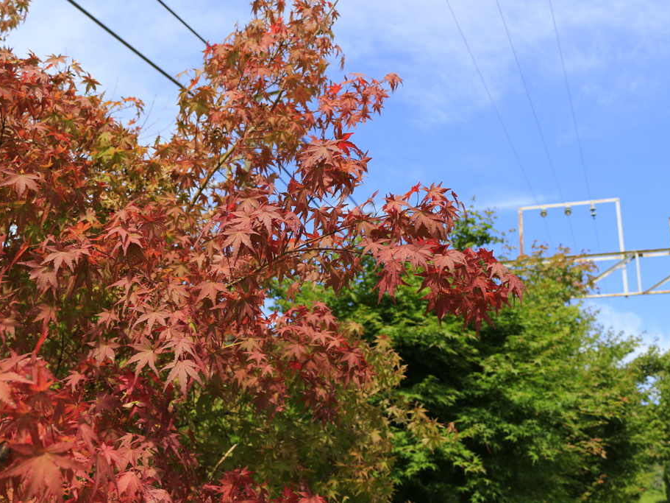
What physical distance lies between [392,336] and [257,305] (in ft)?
22.1

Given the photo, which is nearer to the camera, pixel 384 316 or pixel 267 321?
pixel 267 321

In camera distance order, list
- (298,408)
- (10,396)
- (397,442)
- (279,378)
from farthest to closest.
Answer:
(397,442) > (298,408) > (279,378) > (10,396)

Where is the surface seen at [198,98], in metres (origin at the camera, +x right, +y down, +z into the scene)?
(-1.36, -1.53, 6.02)

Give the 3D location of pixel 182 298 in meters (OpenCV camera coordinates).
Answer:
(-1.07, 0.33, 4.22)

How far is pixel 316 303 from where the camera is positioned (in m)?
4.74

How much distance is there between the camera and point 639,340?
24.1 m

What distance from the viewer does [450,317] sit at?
10797 mm

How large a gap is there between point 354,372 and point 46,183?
2.63 meters

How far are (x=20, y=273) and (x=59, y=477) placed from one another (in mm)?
2919

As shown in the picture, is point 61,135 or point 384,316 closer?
point 61,135

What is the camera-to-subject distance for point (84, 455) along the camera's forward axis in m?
2.98

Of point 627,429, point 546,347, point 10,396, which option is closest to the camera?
point 10,396

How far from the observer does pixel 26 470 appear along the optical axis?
2.02 m

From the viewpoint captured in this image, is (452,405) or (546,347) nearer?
(452,405)

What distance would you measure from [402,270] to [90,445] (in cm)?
178

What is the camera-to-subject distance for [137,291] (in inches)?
163

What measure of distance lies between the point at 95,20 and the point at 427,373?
759 cm

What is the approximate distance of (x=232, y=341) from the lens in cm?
519

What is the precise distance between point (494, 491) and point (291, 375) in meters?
7.10

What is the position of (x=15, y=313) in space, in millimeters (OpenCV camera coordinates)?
(-2058, 397, 3832)

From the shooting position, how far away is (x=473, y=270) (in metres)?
3.74

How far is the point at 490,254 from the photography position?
12.7 feet
